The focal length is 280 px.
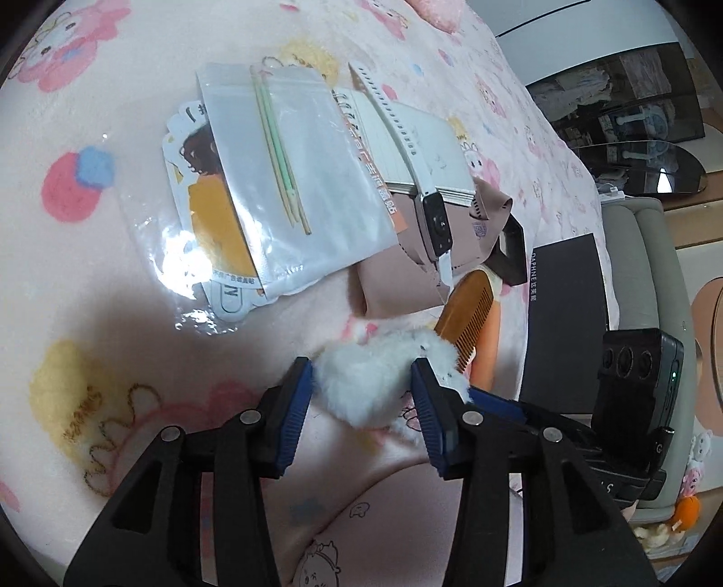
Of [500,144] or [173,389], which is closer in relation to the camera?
[173,389]

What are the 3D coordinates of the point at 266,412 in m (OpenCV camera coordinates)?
(-0.030, 0.038, 0.080)

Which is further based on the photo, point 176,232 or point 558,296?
point 558,296

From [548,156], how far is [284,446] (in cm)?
88.6

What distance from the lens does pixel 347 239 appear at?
0.12 meters

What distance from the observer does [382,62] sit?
6.50 inches

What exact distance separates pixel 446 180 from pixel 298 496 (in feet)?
0.71

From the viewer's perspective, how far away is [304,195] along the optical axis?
0.11m

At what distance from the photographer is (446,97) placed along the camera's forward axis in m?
0.23

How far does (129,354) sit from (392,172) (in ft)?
0.51

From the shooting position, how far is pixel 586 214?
28.96 inches

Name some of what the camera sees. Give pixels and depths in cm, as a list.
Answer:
- black box [565,312]: 26.7 cm
- white fluffy cat toy [380,384]: 10.9 cm

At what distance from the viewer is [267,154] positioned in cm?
9.7

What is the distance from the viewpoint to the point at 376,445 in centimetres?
12.9

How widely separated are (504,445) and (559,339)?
27.6 centimetres

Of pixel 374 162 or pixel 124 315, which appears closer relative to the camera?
pixel 124 315

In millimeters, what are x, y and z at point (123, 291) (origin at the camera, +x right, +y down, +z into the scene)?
(-77, -1, 66)

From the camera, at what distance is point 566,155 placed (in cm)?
82.1
